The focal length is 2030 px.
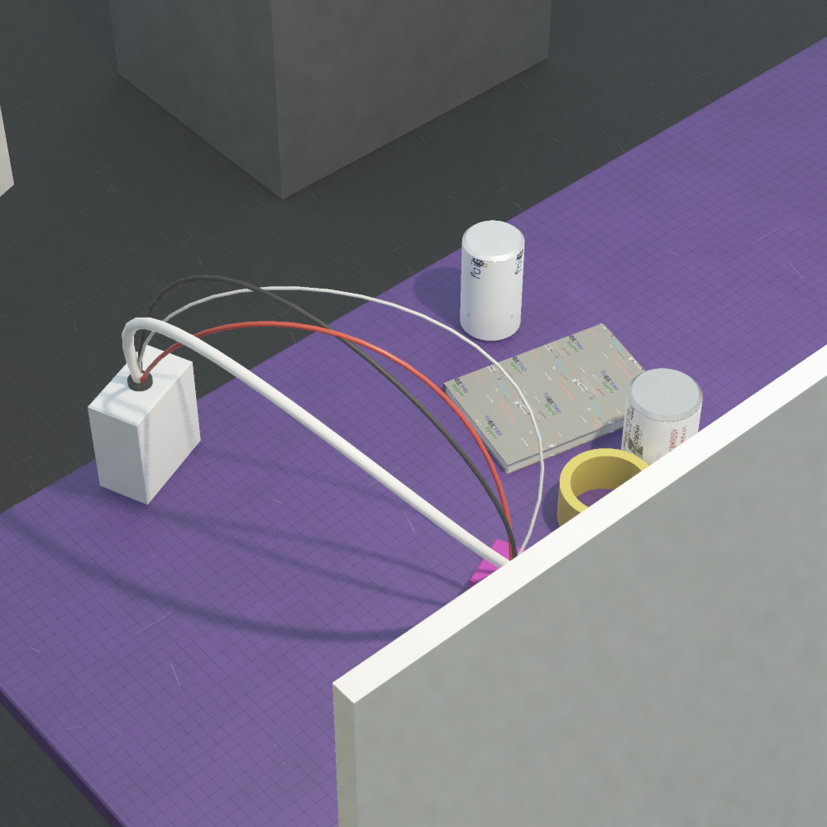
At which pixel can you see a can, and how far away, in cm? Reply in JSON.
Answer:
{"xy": [491, 280], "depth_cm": 214.5}

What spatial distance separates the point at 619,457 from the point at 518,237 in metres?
0.28

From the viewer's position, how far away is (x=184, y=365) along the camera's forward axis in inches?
79.41

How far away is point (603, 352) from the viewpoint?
2.18 meters

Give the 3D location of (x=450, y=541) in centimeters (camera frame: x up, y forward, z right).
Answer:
(-12.6, 201.0, 3.6)

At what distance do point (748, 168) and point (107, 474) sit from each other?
0.88m

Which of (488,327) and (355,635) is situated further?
(488,327)

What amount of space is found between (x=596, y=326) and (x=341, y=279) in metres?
1.07

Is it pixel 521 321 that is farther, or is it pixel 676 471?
pixel 521 321

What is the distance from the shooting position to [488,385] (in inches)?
84.41

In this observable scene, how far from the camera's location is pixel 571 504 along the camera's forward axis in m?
1.98

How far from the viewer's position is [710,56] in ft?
11.97

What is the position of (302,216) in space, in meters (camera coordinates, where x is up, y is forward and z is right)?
(0.323, 3.335, -0.182)

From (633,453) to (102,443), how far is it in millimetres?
527

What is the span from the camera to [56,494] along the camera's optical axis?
2052mm

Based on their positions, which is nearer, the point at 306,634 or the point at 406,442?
the point at 306,634

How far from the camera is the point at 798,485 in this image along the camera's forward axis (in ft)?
4.87

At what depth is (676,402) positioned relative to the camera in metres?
1.99
